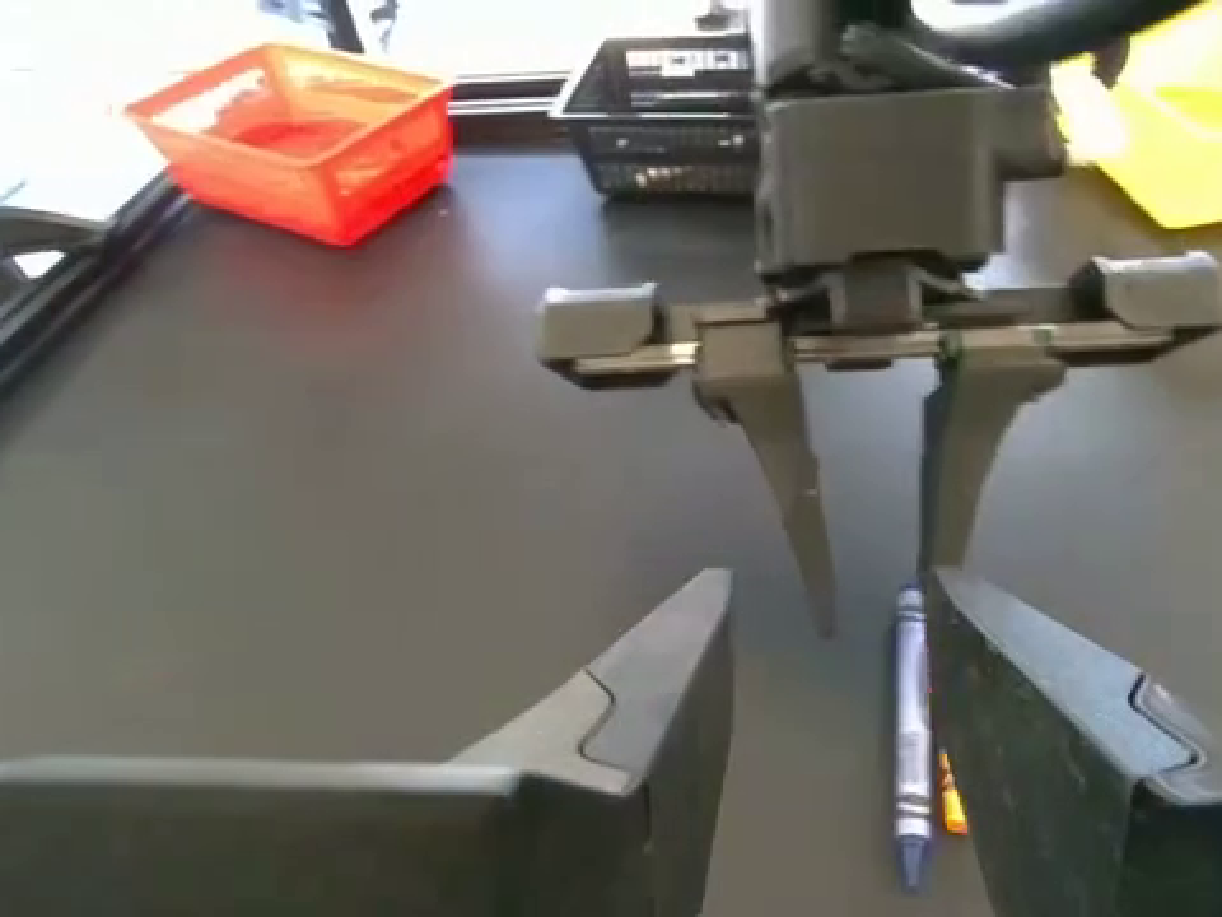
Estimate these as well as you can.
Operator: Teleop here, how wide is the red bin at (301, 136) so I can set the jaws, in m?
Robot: 0.178m
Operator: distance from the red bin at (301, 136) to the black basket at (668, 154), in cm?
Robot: 26.6cm
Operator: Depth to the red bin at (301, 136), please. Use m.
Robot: 0.531m
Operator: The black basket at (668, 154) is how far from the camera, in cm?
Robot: 43.9cm
